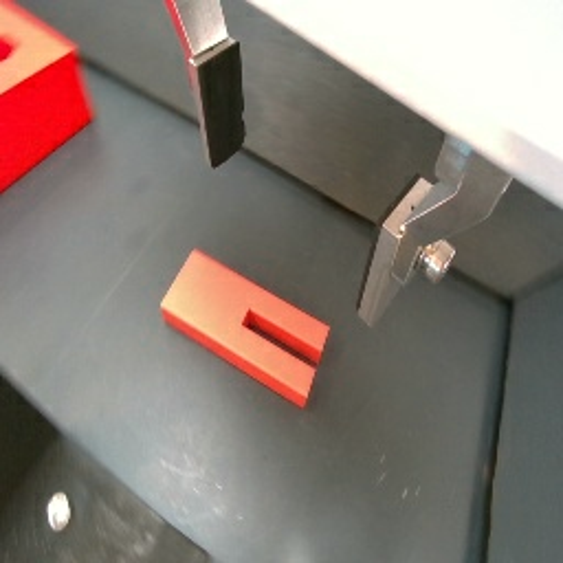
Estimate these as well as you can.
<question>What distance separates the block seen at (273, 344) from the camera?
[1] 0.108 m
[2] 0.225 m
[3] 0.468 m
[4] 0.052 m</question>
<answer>2</answer>
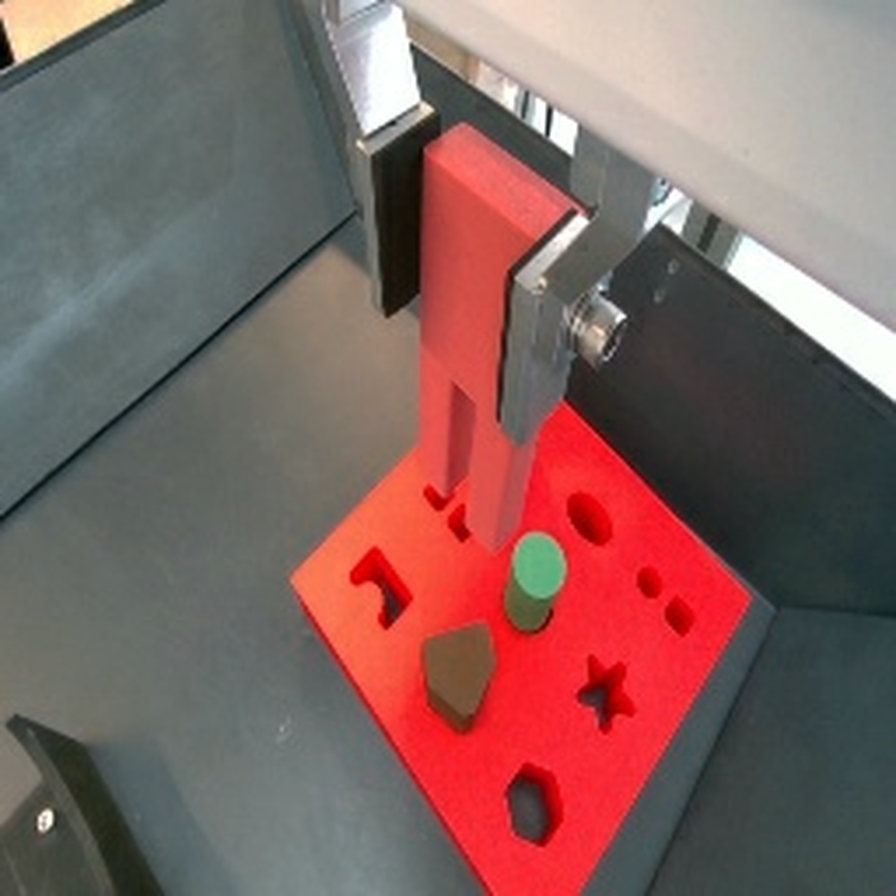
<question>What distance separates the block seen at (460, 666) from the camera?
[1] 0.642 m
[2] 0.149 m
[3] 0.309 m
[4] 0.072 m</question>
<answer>3</answer>
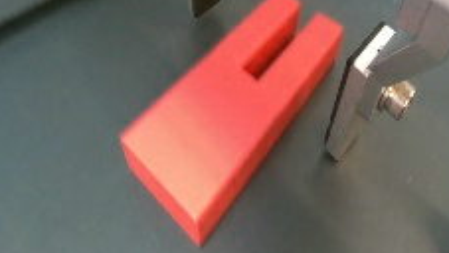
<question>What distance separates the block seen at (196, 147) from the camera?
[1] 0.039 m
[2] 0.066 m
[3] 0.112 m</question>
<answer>3</answer>
